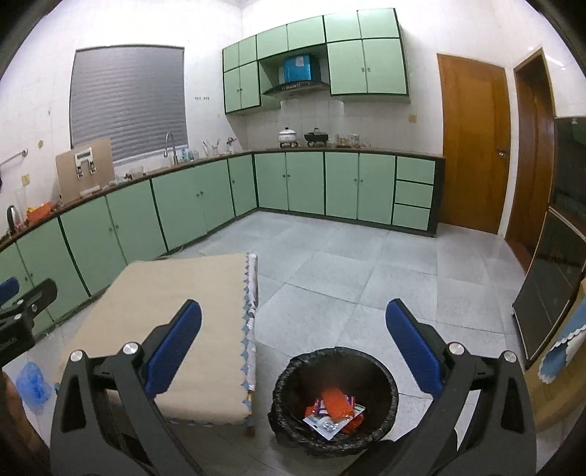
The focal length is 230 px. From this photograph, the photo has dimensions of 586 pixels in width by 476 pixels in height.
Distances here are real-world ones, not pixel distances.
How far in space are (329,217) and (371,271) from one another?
3.352 ft

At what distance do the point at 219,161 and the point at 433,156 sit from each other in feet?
6.813

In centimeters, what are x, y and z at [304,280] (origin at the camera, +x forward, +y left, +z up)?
(148.0, -6.5, -26.9)

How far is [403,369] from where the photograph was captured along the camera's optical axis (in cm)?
78.6

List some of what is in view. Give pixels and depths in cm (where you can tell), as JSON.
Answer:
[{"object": "white packet", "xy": [327, 428], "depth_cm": 49.1}, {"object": "blue plastic bag", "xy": [33, 384]}, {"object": "wooden door", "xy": [473, 146], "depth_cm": 170.4}, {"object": "beige cloth", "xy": [161, 311], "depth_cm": 51.7}, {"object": "black-lined trash bin", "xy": [283, 381], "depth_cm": 54.0}]

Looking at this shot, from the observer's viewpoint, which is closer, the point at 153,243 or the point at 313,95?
the point at 153,243

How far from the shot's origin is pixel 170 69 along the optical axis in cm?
173.8

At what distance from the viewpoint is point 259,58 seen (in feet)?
6.705

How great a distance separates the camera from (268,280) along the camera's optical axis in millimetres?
1494

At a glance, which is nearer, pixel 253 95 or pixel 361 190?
pixel 361 190

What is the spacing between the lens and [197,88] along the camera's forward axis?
2139mm

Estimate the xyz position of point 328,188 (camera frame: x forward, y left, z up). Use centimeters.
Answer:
(227.0, -35.4, 53.6)

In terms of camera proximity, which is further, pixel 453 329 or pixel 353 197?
pixel 353 197

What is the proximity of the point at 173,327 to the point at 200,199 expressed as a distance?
2188 mm

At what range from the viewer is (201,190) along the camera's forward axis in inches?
80.47

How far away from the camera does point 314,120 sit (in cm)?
252.5

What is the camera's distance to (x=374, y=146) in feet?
7.592

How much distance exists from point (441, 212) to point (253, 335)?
255.6cm
